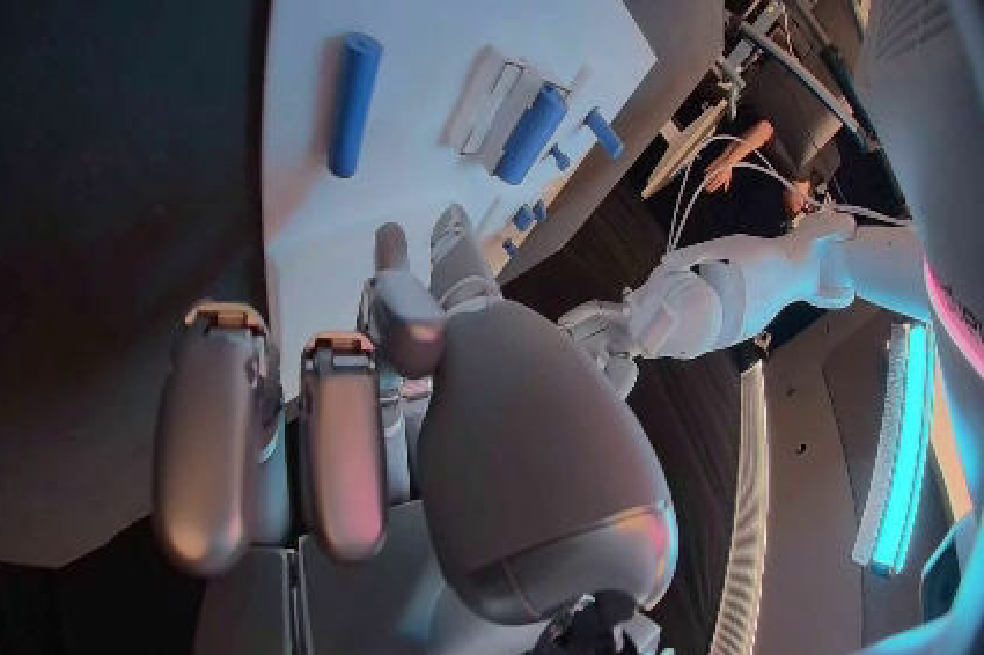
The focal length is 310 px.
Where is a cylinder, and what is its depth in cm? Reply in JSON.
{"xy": [360, 54], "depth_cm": 9.2}
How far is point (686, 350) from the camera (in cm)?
30.2
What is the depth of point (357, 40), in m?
0.09
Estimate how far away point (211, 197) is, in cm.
10.6
